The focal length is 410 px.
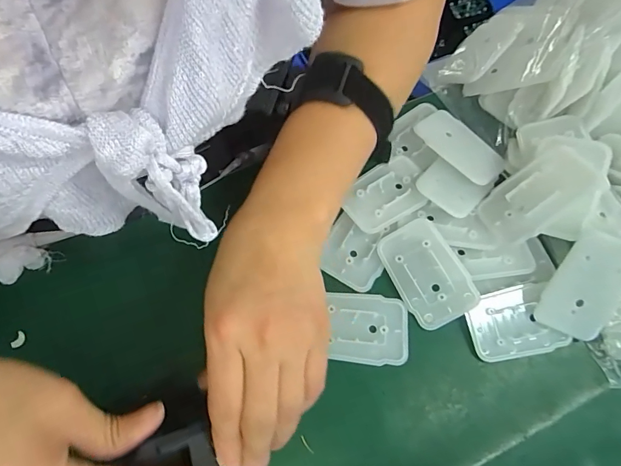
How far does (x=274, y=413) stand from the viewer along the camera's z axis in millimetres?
205

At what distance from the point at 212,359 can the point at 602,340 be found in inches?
9.86

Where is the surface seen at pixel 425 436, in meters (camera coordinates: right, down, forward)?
(0.071, 0.126, 0.262)

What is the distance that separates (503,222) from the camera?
0.953 ft

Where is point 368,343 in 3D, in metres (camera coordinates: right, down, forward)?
(0.037, 0.072, 0.274)

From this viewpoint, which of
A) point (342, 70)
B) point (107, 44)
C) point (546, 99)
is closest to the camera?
point (107, 44)

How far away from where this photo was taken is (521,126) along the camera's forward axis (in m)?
0.32

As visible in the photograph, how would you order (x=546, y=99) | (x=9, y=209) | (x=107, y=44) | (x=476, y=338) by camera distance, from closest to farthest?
(x=107, y=44), (x=9, y=209), (x=476, y=338), (x=546, y=99)

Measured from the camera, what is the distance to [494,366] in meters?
0.28

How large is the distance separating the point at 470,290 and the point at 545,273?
0.195ft

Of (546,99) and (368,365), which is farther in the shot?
(546,99)

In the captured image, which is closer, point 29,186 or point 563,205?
point 29,186

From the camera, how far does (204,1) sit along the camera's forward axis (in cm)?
14.8

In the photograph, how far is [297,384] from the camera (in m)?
0.21

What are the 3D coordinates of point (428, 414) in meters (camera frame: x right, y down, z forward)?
(0.073, 0.114, 0.266)

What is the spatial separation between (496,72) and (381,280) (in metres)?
0.20

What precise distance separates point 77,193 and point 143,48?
75mm

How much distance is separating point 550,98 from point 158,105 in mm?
278

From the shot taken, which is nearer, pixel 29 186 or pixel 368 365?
pixel 29 186

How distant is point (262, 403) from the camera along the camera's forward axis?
20.3cm

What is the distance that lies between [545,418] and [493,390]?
33 millimetres

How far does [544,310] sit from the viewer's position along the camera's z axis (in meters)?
0.28

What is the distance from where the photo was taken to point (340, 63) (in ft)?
0.85
